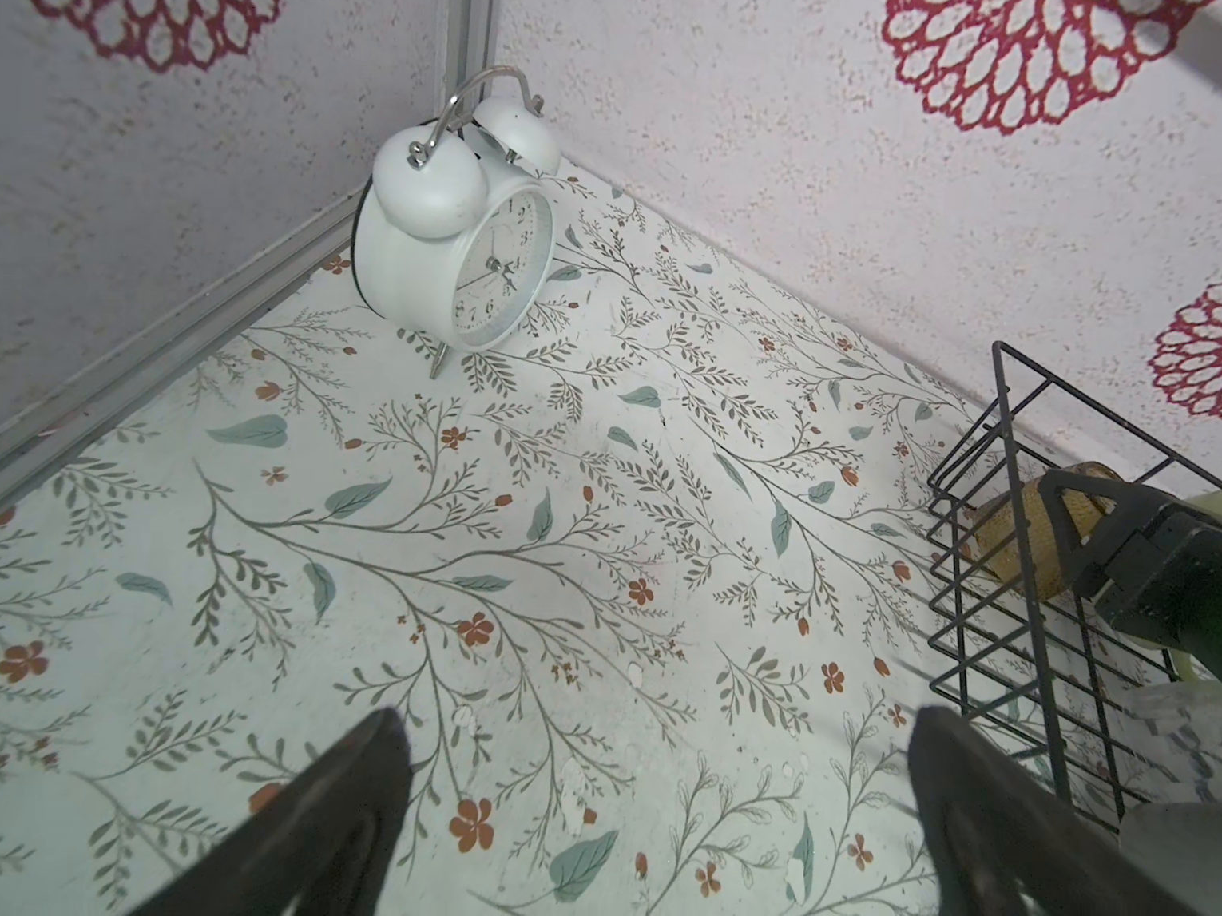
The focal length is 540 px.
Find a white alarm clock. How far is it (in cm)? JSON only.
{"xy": [454, 215], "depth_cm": 24.3}
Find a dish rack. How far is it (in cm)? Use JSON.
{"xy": [1072, 658], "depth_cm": 38.7}
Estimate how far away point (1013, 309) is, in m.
0.496
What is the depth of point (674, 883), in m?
0.235
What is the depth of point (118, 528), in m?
0.231
